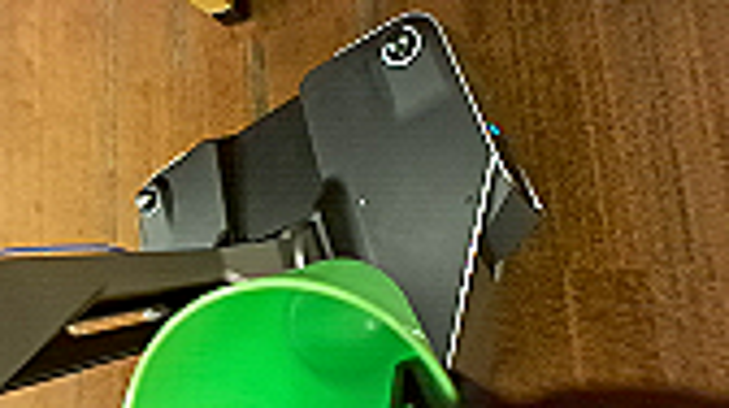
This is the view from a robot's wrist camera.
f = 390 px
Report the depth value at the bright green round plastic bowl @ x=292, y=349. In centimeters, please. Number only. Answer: 17.4
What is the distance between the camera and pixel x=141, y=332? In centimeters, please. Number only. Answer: 32.8
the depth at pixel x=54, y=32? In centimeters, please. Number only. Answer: 147.1
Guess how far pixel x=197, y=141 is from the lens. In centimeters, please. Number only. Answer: 108.5
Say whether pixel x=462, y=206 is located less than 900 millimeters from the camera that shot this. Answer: Yep
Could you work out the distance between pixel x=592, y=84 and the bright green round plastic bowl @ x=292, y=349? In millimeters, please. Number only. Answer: 688
